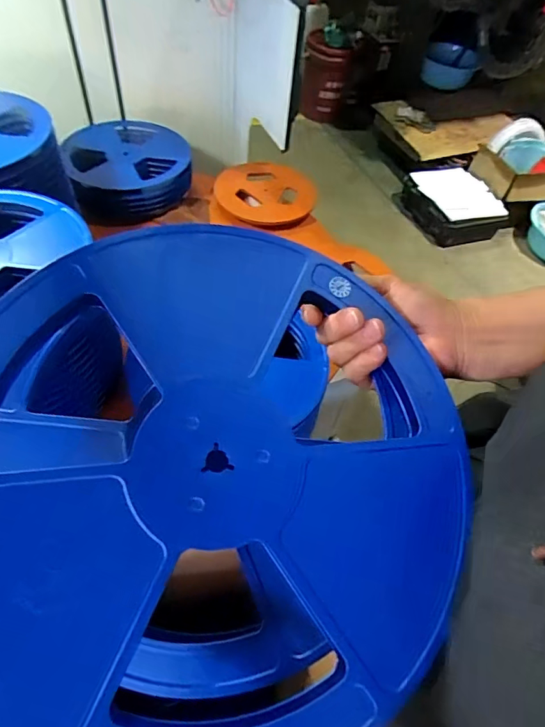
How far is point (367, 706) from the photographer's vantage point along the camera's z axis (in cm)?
24.5

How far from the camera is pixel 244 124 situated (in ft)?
4.790

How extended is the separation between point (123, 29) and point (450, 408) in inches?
53.22

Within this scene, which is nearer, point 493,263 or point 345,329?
point 345,329

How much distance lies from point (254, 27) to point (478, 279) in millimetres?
1381

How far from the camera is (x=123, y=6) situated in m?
1.144

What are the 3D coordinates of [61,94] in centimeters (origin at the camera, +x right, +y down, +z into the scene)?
(-55.1, -70.3, 120.7)

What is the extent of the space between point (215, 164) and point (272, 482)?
1506 millimetres

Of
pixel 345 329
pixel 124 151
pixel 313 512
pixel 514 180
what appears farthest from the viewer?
pixel 514 180

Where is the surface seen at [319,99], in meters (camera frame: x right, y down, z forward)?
(0.259, -1.451, 2.538)

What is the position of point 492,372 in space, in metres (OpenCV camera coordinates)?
(0.160, 0.006, 0.335)

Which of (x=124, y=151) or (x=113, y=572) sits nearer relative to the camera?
(x=113, y=572)

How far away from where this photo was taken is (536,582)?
0.200 m

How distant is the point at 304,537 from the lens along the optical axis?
0.892 ft

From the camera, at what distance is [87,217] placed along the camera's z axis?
3.661ft

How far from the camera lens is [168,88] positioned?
4.432 feet

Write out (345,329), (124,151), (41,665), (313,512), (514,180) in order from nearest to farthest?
1. (41,665)
2. (313,512)
3. (345,329)
4. (124,151)
5. (514,180)

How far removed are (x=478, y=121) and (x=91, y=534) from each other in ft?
9.078

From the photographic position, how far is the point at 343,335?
1.056 ft

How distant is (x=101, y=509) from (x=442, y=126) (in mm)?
2622

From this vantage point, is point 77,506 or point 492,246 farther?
point 492,246

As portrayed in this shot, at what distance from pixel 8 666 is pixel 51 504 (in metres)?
0.076

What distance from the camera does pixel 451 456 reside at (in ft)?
1.000
